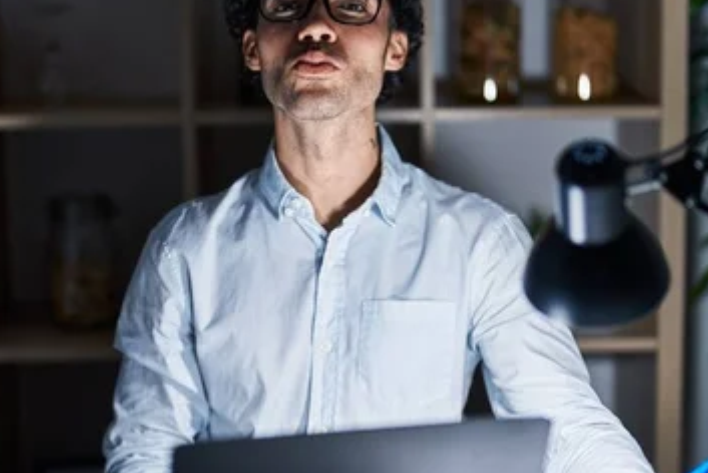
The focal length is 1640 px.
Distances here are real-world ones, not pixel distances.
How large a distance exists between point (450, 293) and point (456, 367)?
113mm

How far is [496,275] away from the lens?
8.24ft

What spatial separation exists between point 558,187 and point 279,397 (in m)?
1.04

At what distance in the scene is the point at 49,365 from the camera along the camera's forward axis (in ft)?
10.8

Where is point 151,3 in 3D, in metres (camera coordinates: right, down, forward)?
(-0.39, -0.45, 3.20)

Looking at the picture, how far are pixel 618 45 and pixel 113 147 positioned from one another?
101 cm

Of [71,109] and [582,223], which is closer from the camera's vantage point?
[582,223]

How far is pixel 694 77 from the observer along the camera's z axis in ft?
10.9

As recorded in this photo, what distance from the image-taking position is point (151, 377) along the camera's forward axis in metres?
2.40

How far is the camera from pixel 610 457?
2023mm

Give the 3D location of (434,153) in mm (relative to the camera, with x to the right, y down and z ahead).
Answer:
(157, -163, 3225)

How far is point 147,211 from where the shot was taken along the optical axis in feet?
10.7

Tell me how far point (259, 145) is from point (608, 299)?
5.96 ft

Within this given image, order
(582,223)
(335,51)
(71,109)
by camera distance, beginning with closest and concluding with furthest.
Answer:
1. (582,223)
2. (335,51)
3. (71,109)

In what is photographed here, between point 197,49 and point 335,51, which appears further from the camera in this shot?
point 197,49

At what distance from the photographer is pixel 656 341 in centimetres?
295

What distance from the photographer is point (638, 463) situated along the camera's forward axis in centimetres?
202

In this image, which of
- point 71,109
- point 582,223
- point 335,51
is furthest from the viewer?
point 71,109

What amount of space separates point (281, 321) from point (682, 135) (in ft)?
2.88

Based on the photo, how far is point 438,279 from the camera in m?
2.50

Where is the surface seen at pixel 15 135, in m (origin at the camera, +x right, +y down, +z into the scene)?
(-0.67, -0.20, 3.24)

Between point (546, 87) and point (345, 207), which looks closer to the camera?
point (345, 207)

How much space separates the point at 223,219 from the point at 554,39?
0.91m
